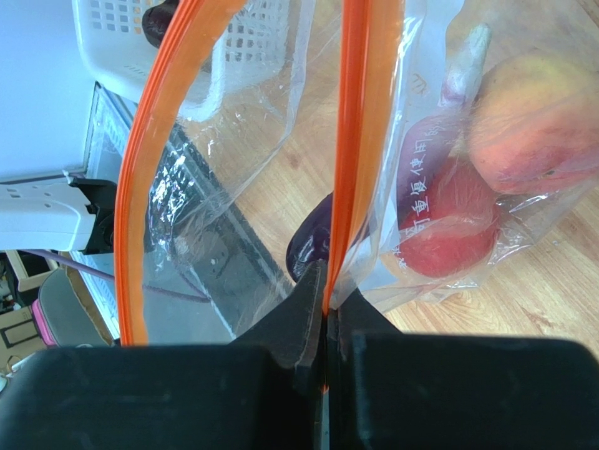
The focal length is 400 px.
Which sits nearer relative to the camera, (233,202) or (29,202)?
(29,202)

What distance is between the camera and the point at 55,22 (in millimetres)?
590

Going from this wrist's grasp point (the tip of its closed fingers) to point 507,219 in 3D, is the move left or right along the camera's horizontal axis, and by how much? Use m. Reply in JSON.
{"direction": "right", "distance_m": 0.134}

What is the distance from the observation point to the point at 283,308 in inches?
3.96

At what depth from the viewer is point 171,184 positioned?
22.92 inches

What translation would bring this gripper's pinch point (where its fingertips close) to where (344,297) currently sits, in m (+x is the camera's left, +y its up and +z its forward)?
(-0.003, -0.003, -0.043)

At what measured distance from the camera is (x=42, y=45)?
1.983 feet

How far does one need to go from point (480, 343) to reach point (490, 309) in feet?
1.008

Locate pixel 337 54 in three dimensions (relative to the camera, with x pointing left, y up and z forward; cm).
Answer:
(-3.4, 14.9, 34.7)

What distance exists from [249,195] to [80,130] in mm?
446

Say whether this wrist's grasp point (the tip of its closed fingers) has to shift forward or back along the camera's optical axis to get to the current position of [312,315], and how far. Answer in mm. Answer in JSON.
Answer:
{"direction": "back", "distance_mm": 54}

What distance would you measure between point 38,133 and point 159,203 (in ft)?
1.083

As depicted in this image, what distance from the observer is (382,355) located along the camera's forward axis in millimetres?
33

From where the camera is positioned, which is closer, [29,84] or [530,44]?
[530,44]

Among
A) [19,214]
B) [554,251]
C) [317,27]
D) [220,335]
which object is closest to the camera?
[554,251]

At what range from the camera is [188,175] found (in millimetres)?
559

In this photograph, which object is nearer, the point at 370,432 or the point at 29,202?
the point at 370,432

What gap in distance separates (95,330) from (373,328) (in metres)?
1.508

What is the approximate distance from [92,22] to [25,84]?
0.255m

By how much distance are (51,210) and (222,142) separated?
19.4 cm

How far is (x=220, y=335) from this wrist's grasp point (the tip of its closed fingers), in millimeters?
488

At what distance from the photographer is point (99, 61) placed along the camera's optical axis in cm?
45.5

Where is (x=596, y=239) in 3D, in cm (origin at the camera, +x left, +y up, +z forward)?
(-19.0, -0.9, 24.3)

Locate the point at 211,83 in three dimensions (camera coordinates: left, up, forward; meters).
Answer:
(0.067, 0.109, 0.314)

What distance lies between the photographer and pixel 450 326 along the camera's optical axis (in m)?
0.333

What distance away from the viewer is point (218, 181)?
1.707ft

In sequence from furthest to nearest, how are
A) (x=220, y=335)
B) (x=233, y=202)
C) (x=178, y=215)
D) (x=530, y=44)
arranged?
(x=220, y=335) > (x=178, y=215) > (x=233, y=202) > (x=530, y=44)
